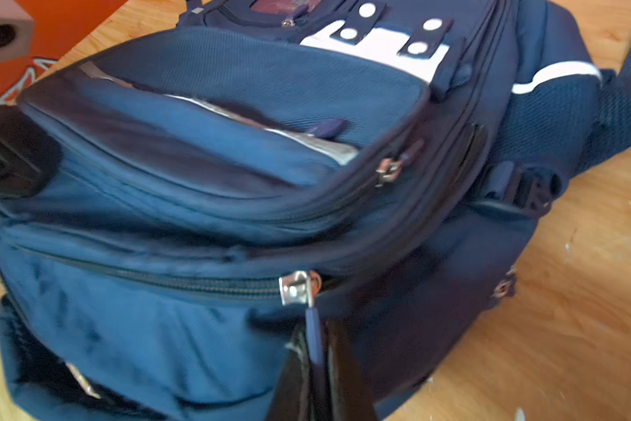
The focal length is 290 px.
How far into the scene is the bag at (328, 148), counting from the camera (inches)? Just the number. 4.9
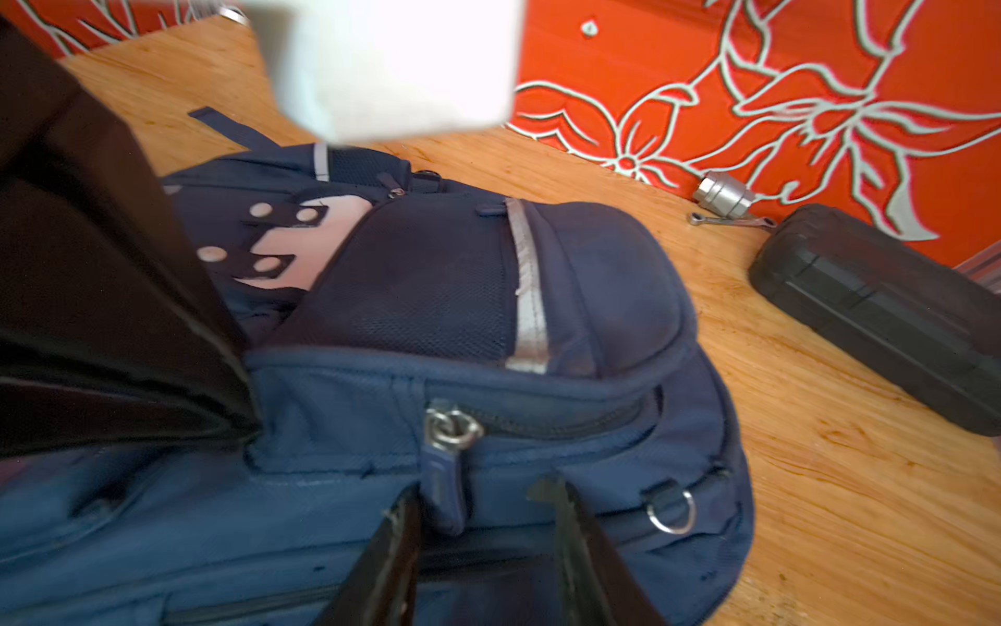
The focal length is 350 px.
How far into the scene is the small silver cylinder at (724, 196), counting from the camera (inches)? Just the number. 18.0
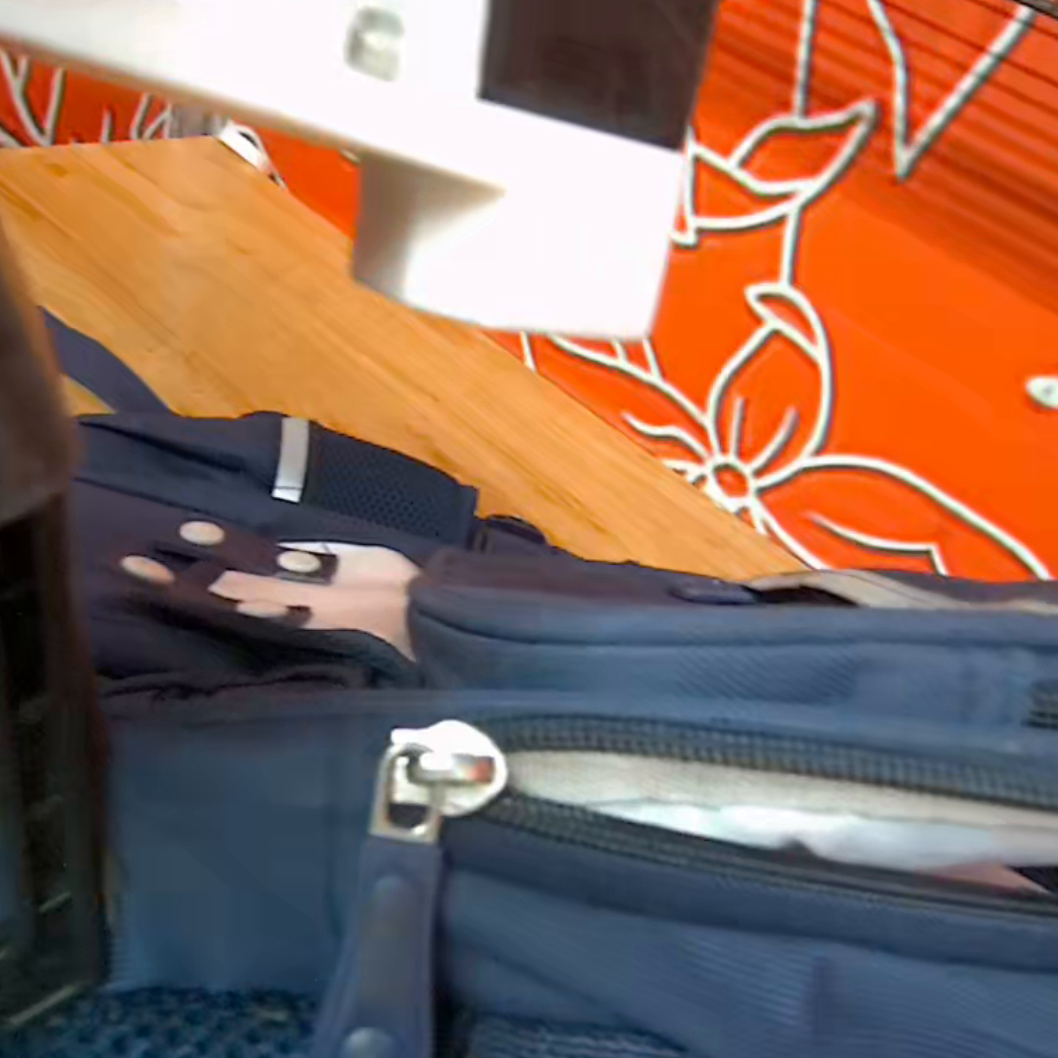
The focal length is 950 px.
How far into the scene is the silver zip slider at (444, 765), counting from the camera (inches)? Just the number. 5.2
